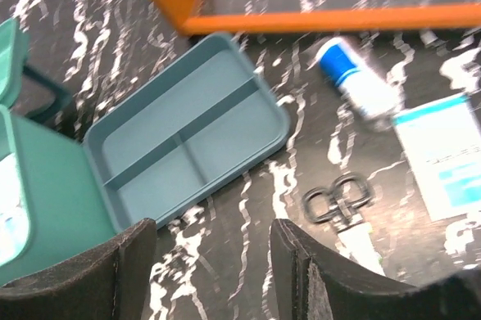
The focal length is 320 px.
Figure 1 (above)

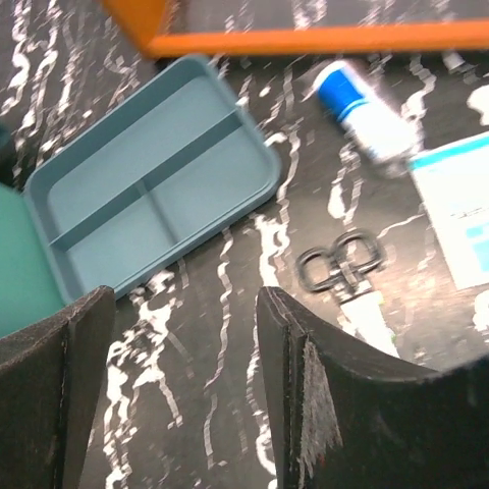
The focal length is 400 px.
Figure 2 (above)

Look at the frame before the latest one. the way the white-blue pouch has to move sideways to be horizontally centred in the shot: left.
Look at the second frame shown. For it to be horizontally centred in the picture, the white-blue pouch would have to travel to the left.
